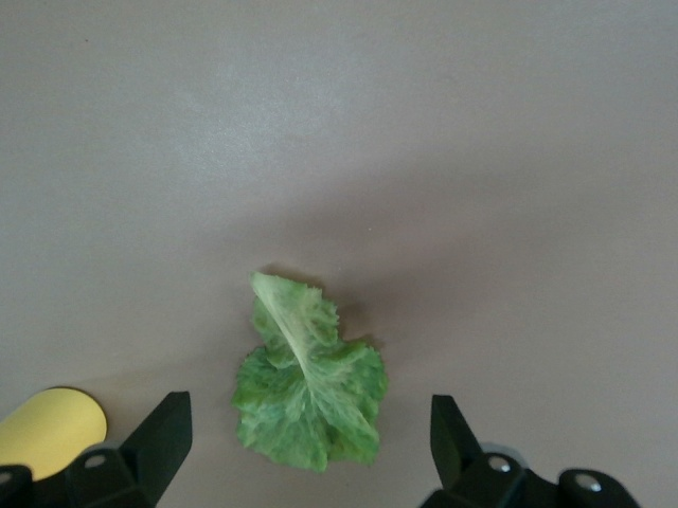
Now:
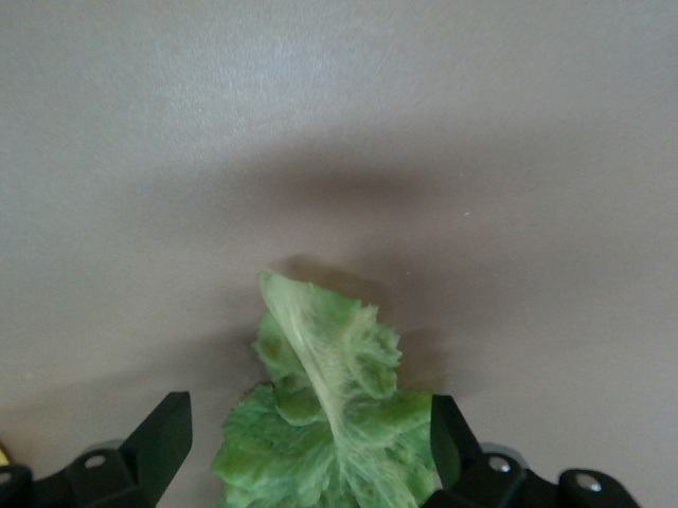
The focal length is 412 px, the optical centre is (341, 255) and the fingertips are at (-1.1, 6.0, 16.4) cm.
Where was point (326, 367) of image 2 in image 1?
[291, 325]
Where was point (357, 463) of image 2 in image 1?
[321, 391]
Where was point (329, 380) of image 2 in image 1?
[295, 334]
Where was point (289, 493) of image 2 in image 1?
[281, 416]
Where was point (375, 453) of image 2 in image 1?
[333, 386]
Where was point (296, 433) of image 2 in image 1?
[282, 377]
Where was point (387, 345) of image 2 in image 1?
[329, 312]
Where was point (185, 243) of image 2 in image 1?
[205, 262]
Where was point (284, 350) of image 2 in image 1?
[268, 321]
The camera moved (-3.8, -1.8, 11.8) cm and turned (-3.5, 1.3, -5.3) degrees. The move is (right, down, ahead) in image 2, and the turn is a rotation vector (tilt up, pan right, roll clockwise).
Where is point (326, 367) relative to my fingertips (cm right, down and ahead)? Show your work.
Match in image 1: (291, 325)
Lens distortion: small
Without the rotation = (291, 325) rotated by (3.5, -1.3, 5.3) degrees = (277, 294)
Parallax in y = 294 - 367 = -73 px
Pixels from centre = 294 - 255 = 39 px
Depth = (focal length × move down - pixels from centre × move ahead) / parallax = (412 × (-1.8) - 39 × 11.8) / (-73) = (-741.6 - 460.2) / (-73) = -1201.8 / (-73) = 16.5 cm
Right of the camera = (x - centre x) × depth / focal length = (326 - 341) × 16.5 / 412 = -0.6 cm
Down from the camera = (y - centre y) × depth / focal length = (367 - 255) × 16.5 / 412 = 4.5 cm
Offset = (right, down, depth) - fingertips = (-0.6, 4.5, 16.5) - (-1.1, 6.0, 16.4) = (0.5, -1.5, 0.1) cm
Would closing now pinch that exact spot? maybe
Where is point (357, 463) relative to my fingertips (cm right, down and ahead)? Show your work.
Match in image 1: (321, 391)
Lens distortion: small
Without the rotation = (321, 391) rotated by (3.5, -1.3, 5.3) degrees = (301, 361)
Parallax in y = 361 - 463 = -102 px
Pixels from centre = 361 - 255 = 106 px
Depth = (focal length × move down - pixels from centre × move ahead) / parallax = (412 × (-1.8) - 106 × 11.8) / (-102) = (-741.6 - 1250.8) / (-102) = -1992.4 / (-102) = 19.5 cm
Right of the camera = (x - centre x) × depth / focal length = (357 - 341) × 19.5 / 412 = 0.8 cm
Down from the camera = (y - centre y) × depth / focal length = (463 - 255) × 19.5 / 412 = 9.8 cm
Offset = (right, down, depth) - fingertips = (0.8, 9.8, 19.5) - (-1.1, 6.0, 16.4) = (1.9, 3.8, 3.1) cm
Would closing now pinch that exact spot? no
